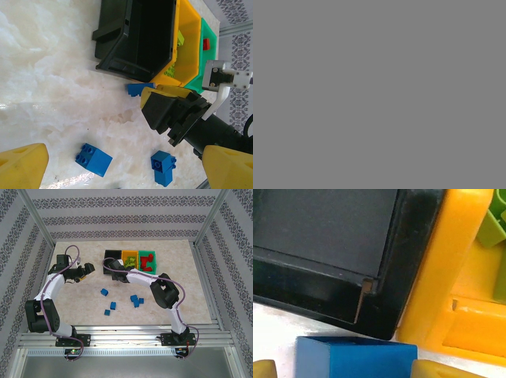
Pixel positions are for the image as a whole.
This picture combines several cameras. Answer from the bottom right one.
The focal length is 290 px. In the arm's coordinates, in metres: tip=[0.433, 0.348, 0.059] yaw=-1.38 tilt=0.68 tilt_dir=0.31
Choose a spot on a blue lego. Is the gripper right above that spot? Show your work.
Blue lego: at (353, 372)
Going straight down, the gripper lands at: (344, 374)
Gap right in the picture: about 0.003 m
Gap up in the picture: about 0.000 m
Picture right, in the arm's axes = (cos(yaw), sin(yaw)) = (cos(-1.38), sin(-1.38)) = (0.190, -0.982)
Picture up, in the arm's axes = (-sin(yaw), cos(yaw)) = (0.982, 0.190)
Move = gap right * picture right + gap up * picture up = 0.003 * (0.190, -0.982) + 0.000 * (0.982, 0.190) = (0.001, -0.003) m
Target = tip + move = (0.433, 0.348) + (0.001, -0.003) = (0.434, 0.345) m
Length of the move = sqrt(0.001^2 + (-0.003)^2) = 0.003 m
Lined up (within 0.02 m)? 0.003 < 0.02, so yes
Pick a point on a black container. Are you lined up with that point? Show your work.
Black container: at (291, 259)
Going straight down, the gripper lands at: (344, 374)
Gap right in the picture: about -0.019 m
Gap up in the picture: about 0.039 m
Picture right, in the arm's axes = (cos(yaw), sin(yaw)) = (cos(-1.38), sin(-1.38)) = (0.190, -0.982)
Picture up, in the arm's axes = (-sin(yaw), cos(yaw)) = (0.982, 0.190)
Move = gap right * picture right + gap up * picture up = -0.019 * (0.190, -0.982) + 0.039 * (0.982, 0.190) = (0.035, 0.026) m
Target = tip + move = (0.433, 0.348) + (0.035, 0.026) = (0.468, 0.374) m
Length of the move = sqrt(0.035^2 + 0.026^2) = 0.044 m
Lined up (within 0.02 m)? 0.044 >= 0.02, so no
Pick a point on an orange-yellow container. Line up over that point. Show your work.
Orange-yellow container: at (466, 234)
Going straight down, the gripper lands at: (344, 374)
Gap right in the picture: about 0.034 m
Gap up in the picture: about 0.038 m
Picture right, in the arm's axes = (cos(yaw), sin(yaw)) = (cos(-1.38), sin(-1.38)) = (0.190, -0.982)
Picture up, in the arm's axes = (-sin(yaw), cos(yaw)) = (0.982, 0.190)
Move = gap right * picture right + gap up * picture up = 0.034 * (0.190, -0.982) + 0.038 * (0.982, 0.190) = (0.044, -0.026) m
Target = tip + move = (0.433, 0.348) + (0.044, -0.026) = (0.477, 0.322) m
Length of the move = sqrt(0.044^2 + (-0.026)^2) = 0.051 m
Lined up before moving (within 0.02 m)? 0.051 >= 0.02, so no
